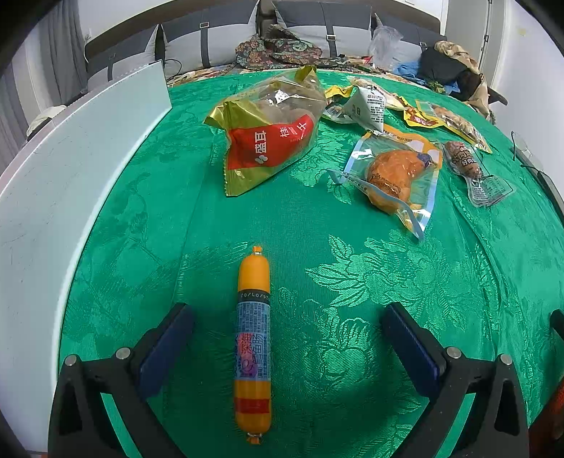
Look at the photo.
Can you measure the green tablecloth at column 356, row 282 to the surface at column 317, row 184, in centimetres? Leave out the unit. 8.4
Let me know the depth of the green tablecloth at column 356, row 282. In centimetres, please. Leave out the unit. 11.7
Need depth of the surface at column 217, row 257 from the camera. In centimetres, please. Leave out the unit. 13.0
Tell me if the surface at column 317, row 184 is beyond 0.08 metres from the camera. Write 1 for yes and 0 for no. 1
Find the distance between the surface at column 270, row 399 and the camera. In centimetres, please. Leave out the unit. 7.6
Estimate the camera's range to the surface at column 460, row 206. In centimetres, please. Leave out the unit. 15.5
